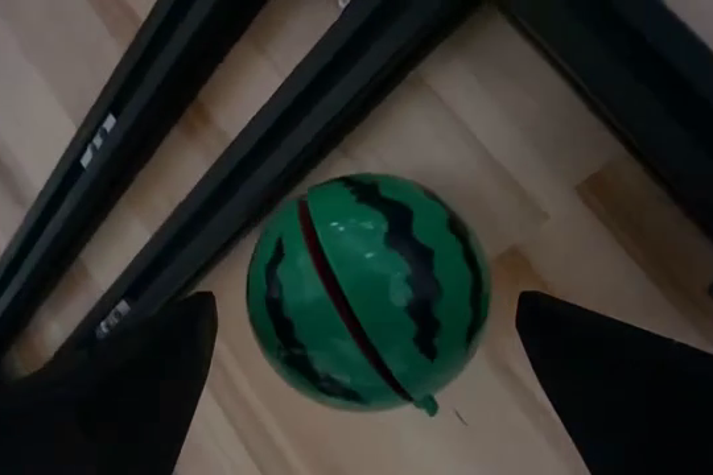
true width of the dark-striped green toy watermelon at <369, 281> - 5.7 cm
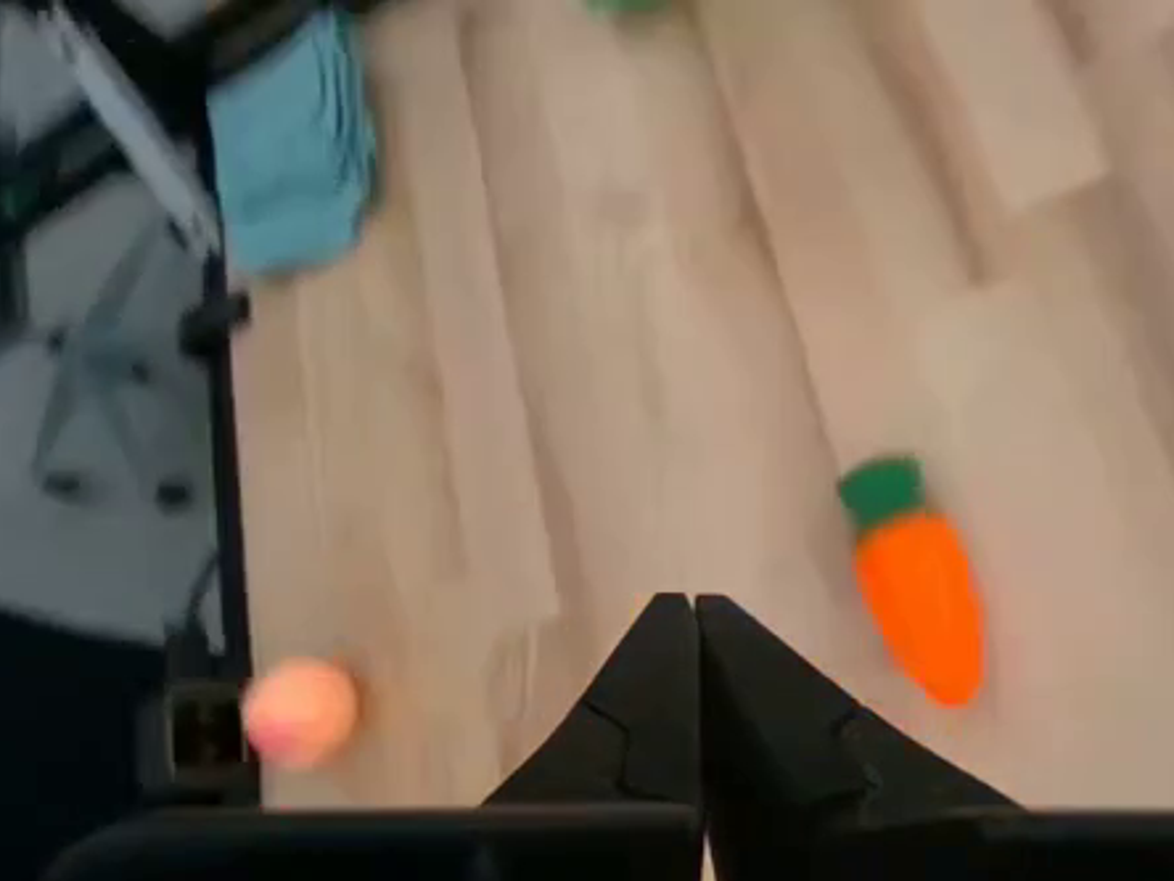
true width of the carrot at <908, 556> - 3.8 cm
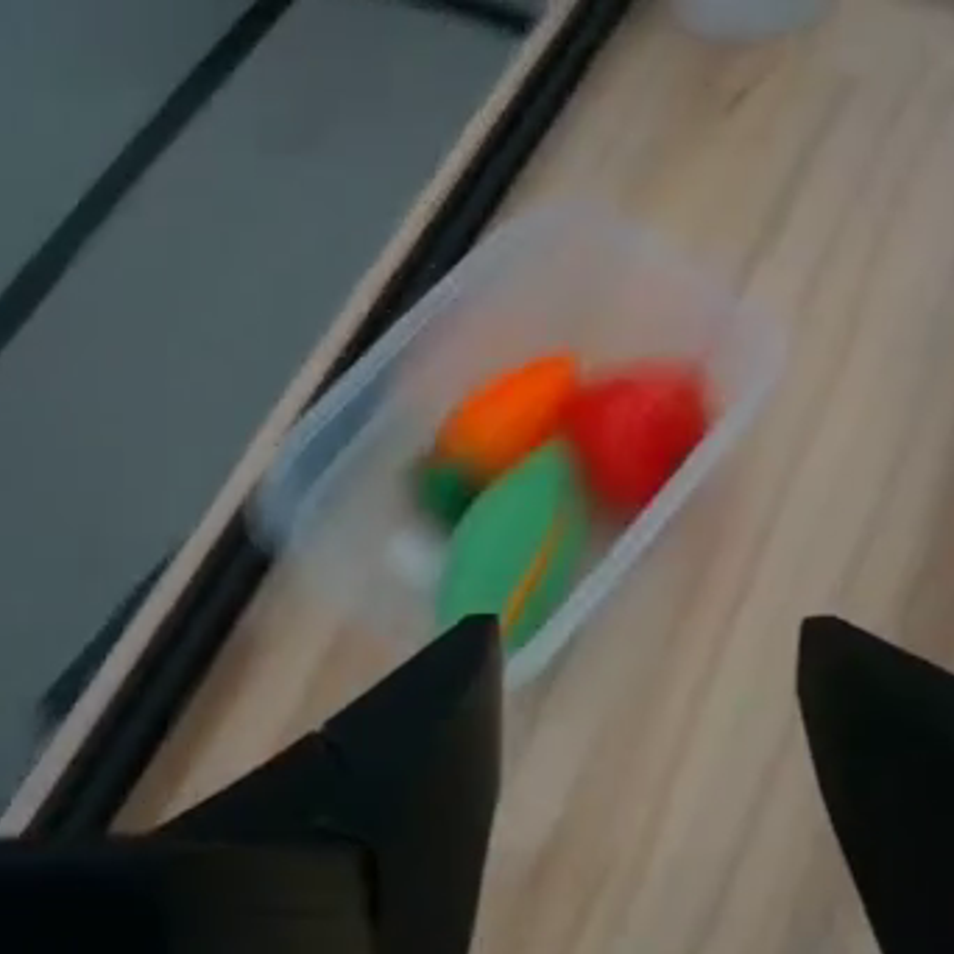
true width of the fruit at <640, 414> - 6.0 cm
